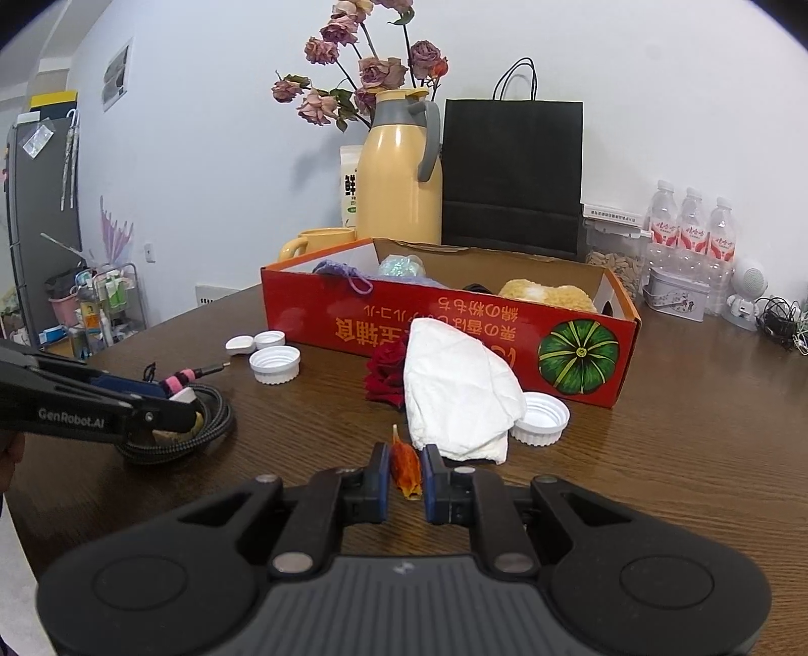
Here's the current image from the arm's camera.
### The red cardboard box near (559, 351) lands on which side, left or right, if the image is flipped top-to-bottom?
right

### If the robot was trying to centre the red cardboard box near (559, 351), did its aim overshoot to the left?
yes

